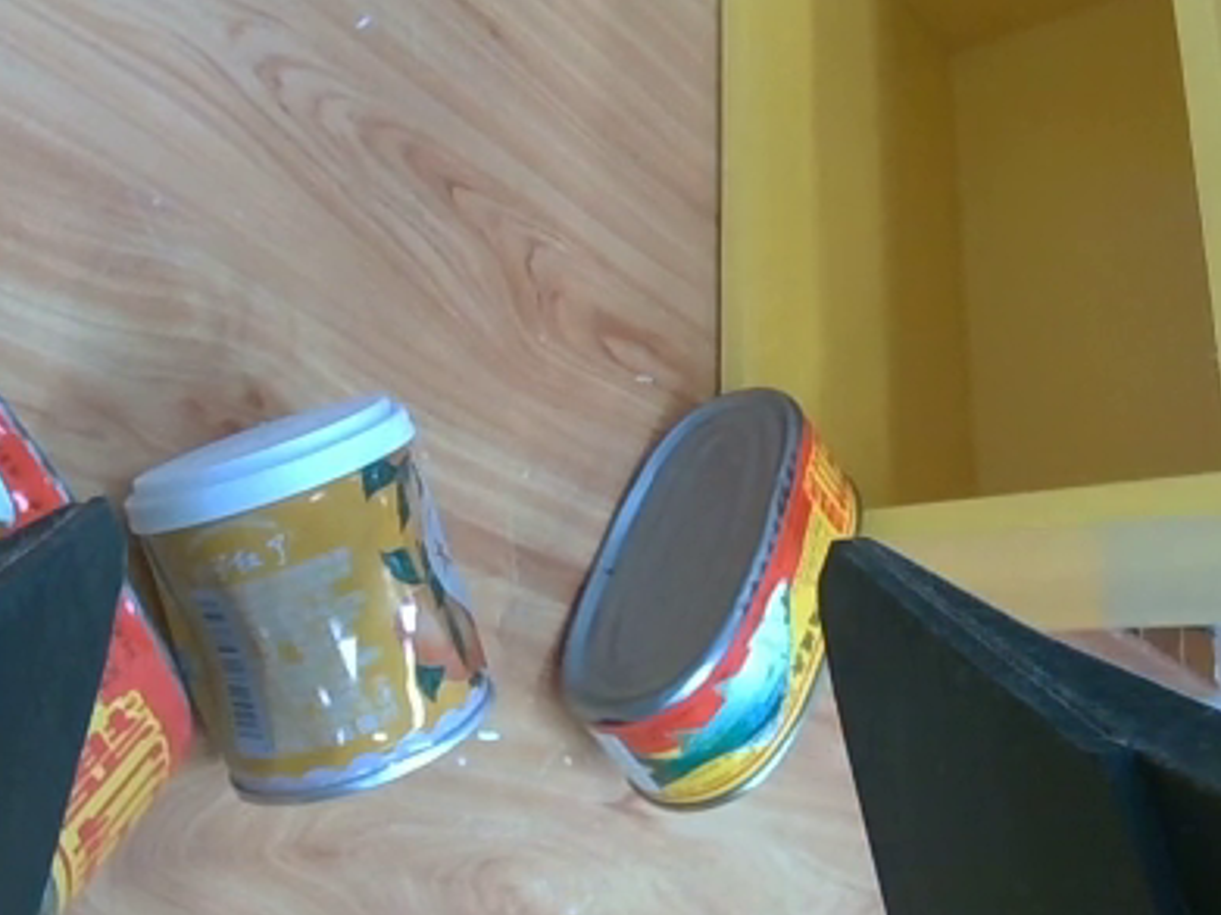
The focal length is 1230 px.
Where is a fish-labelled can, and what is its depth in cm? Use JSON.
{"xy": [691, 641], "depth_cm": 35.6}
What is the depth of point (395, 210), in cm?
37.2
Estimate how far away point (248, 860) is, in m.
0.297
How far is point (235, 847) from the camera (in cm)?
29.5
